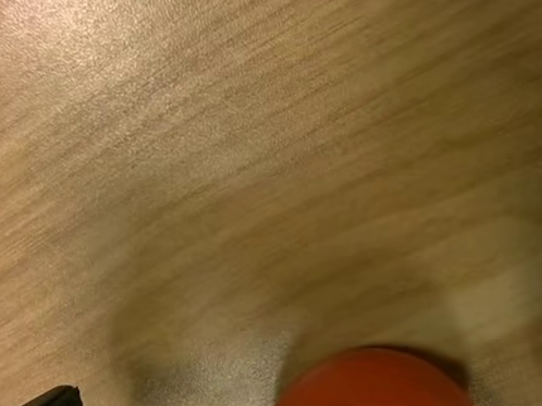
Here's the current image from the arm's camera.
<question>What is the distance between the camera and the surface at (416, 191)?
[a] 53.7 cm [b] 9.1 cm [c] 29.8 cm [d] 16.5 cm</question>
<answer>b</answer>
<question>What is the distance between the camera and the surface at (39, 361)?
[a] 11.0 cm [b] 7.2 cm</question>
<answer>a</answer>
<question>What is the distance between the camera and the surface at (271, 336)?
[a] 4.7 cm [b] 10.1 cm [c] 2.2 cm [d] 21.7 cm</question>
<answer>b</answer>
